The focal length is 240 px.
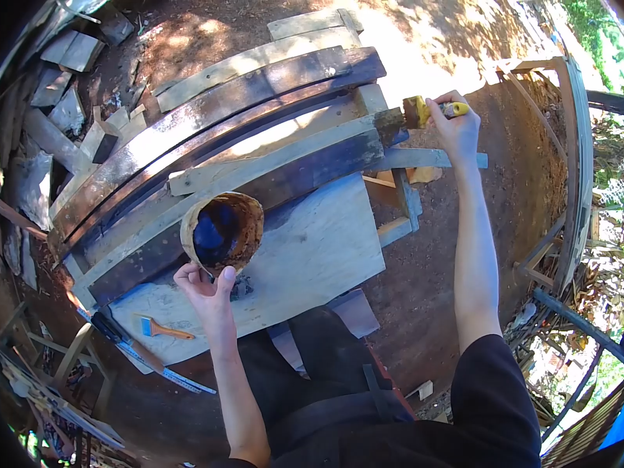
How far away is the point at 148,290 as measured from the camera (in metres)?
0.472

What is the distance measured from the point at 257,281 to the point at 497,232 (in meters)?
2.277

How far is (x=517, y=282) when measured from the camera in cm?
211.6

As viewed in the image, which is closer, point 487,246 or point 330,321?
point 487,246

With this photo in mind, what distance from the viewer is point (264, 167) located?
0.436 meters

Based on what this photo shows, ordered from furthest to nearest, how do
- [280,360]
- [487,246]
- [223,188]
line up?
1. [280,360]
2. [223,188]
3. [487,246]

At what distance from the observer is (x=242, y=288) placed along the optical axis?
1.506ft

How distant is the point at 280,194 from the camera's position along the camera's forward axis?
0.448 m

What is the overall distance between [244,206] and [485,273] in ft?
1.360

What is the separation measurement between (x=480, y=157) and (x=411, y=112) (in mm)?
324

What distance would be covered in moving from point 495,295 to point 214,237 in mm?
502

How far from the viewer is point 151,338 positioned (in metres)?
0.520

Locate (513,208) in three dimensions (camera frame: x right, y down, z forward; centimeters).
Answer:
(197.4, -26.6, 172.7)

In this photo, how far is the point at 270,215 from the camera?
0.494 m

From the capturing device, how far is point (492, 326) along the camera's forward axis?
0.280 meters

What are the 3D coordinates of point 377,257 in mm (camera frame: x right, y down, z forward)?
(168, 60, 600)

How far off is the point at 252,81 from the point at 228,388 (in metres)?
0.543

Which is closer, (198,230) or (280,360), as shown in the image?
(198,230)

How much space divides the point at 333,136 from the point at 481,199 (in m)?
0.298

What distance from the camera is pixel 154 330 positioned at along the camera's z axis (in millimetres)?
499

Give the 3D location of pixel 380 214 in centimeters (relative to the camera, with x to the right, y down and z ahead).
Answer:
(38.9, -11.5, 133.0)

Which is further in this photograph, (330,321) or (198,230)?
(330,321)

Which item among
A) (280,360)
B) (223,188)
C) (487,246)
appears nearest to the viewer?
(487,246)
